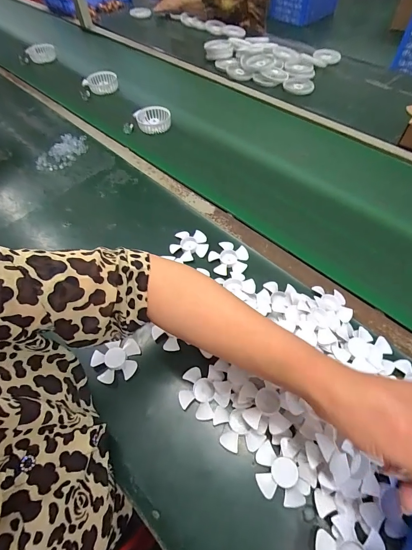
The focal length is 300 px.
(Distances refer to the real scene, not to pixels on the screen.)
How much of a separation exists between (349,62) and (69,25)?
1.077 m

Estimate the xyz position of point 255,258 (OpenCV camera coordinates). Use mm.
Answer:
(90, -31, 539)

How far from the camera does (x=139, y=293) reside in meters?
0.317

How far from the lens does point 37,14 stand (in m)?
1.259

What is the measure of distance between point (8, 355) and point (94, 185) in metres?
0.477

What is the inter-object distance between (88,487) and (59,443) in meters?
0.047

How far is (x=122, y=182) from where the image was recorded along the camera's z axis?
2.196ft

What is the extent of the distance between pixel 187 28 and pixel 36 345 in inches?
52.08

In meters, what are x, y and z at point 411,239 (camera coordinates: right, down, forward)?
(0.385, -0.067, 0.549)

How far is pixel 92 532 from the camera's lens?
0.257 metres

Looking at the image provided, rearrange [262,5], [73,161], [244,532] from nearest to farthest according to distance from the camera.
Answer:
[244,532] → [73,161] → [262,5]

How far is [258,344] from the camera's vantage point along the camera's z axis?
271 millimetres

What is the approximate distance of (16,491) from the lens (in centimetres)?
23.6

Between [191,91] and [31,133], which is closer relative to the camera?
[31,133]

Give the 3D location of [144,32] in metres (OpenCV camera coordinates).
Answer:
(-0.238, -0.936, 1.132)

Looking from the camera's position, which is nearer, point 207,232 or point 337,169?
point 207,232

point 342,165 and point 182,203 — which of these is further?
point 342,165

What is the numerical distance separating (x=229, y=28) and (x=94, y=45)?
504mm

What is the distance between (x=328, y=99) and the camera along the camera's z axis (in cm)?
81.8

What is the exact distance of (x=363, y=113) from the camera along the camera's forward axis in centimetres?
78.1

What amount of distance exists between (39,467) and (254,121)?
874 mm

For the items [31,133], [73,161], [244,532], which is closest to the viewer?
[244,532]

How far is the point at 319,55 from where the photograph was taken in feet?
3.092
